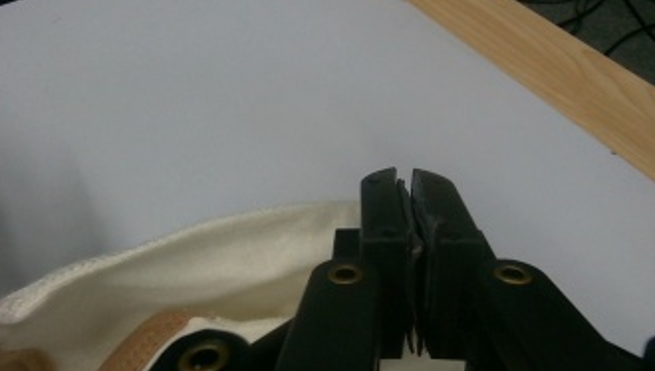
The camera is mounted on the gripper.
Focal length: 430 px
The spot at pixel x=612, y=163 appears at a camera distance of 24.1 centimetres.
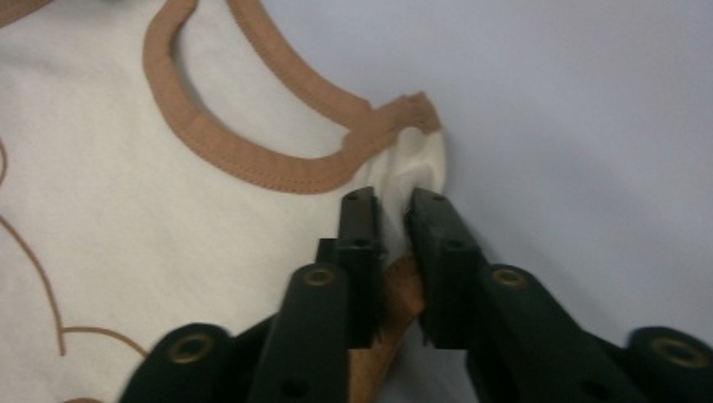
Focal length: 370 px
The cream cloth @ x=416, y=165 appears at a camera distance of 9.7 centimetres.
